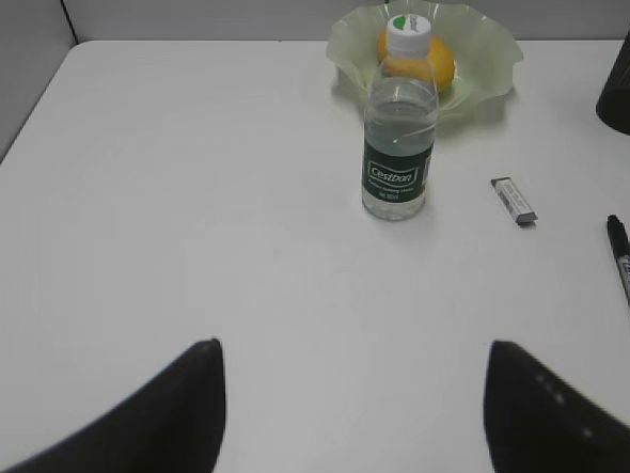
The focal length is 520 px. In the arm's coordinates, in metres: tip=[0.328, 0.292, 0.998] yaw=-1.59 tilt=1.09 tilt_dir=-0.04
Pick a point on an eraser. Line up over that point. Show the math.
Eraser: at (508, 192)
Where the gripper would land: below the image
Gap right in the image: about 0.160 m
Gap up in the image: about 0.306 m
Image right, in the arm's axes = (cos(yaw), sin(yaw)) = (cos(-1.59), sin(-1.59)) = (-0.019, -1.000)
Image up, in the arm's axes = (-sin(yaw), cos(yaw)) = (1.000, -0.019)
Move = gap right * image right + gap up * image up = 0.160 * (-0.019, -1.000) + 0.306 * (1.000, -0.019) = (0.303, -0.166) m
New position = tip + move = (0.328, 0.292) + (0.303, -0.166) = (0.631, 0.126) m
Length of the move = sqrt(0.303^2 + (-0.166)^2) = 0.345 m
Lined up before moving (within 0.02 m)? 0.345 >= 0.02, so no
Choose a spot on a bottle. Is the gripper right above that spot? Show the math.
Bottle: at (402, 107)
Where the gripper would land: below the image
Gap right in the image: about 0.046 m
Gap up in the image: about 0.285 m
Image right, in the arm's axes = (cos(yaw), sin(yaw)) = (cos(-1.59), sin(-1.59)) = (-0.019, -1.000)
Image up, in the arm's axes = (-sin(yaw), cos(yaw)) = (1.000, -0.019)
Move = gap right * image right + gap up * image up = 0.046 * (-0.019, -1.000) + 0.285 * (1.000, -0.019) = (0.284, -0.051) m
New position = tip + move = (0.328, 0.292) + (0.284, -0.051) = (0.612, 0.241) m
Length of the move = sqrt(0.284^2 + (-0.051)^2) = 0.289 m
Lined up (within 0.02 m)? 0.289 >= 0.02, so no
